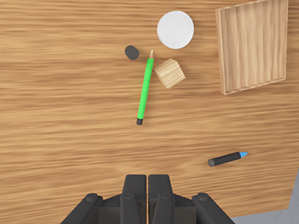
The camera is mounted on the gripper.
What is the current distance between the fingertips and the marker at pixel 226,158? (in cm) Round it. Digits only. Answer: 43
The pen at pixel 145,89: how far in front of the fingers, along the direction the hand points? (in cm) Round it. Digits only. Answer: 31
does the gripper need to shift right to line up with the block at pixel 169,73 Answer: Yes.
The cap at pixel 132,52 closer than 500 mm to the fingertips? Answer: Yes.
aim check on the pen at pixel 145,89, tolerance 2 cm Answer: No.
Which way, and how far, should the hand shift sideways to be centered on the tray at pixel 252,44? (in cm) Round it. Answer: 19 to the right
